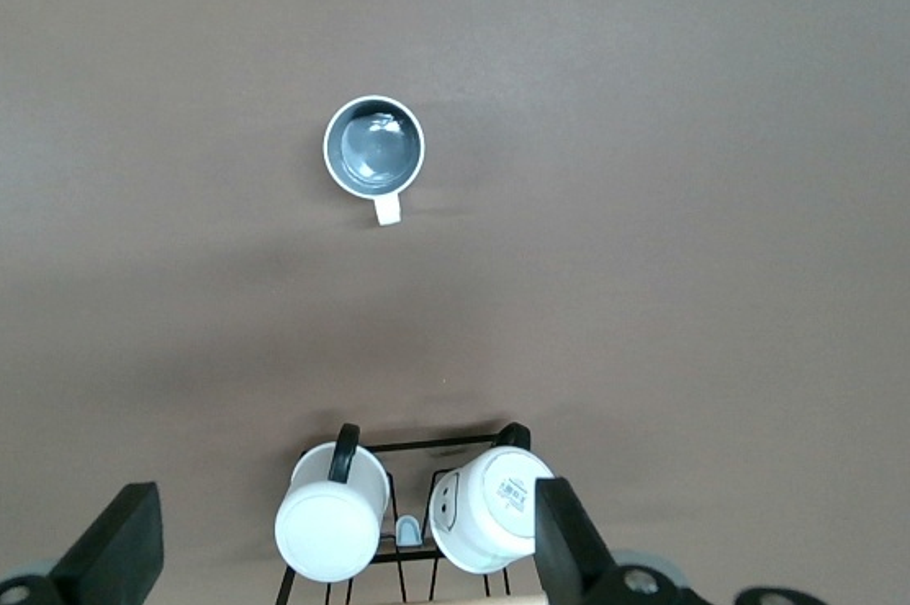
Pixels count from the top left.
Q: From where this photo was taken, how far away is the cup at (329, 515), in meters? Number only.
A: 0.522
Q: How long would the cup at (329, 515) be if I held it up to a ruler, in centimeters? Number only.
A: 12.4
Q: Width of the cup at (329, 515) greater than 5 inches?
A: No.
